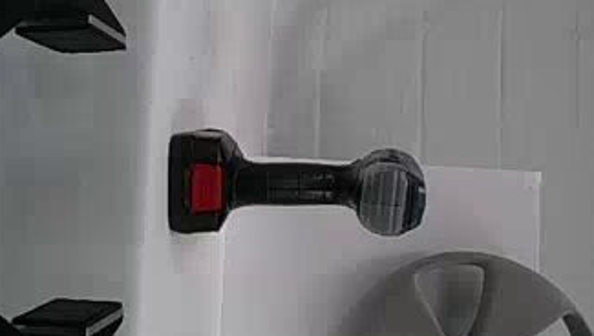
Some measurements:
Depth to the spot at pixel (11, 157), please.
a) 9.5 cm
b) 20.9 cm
b
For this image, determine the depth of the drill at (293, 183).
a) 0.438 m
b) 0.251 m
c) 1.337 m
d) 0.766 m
b
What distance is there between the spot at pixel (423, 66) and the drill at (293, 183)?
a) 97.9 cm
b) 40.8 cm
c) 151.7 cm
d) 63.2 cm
a
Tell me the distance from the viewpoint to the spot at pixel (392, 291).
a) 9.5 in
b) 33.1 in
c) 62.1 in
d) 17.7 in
d
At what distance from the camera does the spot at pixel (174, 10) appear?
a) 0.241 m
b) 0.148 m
a
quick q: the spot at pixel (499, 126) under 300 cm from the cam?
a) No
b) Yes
b
